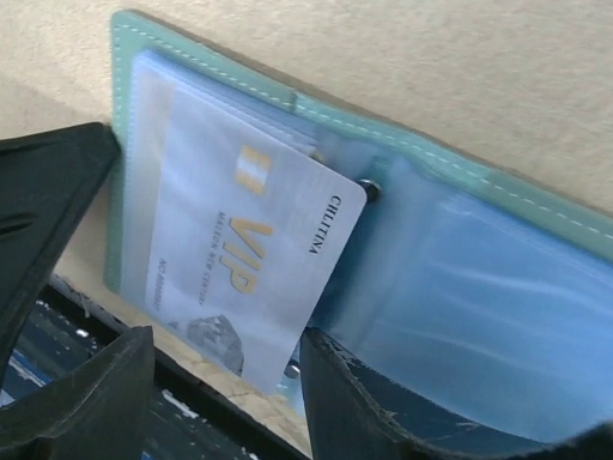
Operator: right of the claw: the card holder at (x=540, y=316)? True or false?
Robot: True.
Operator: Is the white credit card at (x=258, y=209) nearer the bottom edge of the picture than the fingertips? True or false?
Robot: False.
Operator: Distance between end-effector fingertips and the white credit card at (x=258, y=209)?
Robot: 4.0 centimeters.
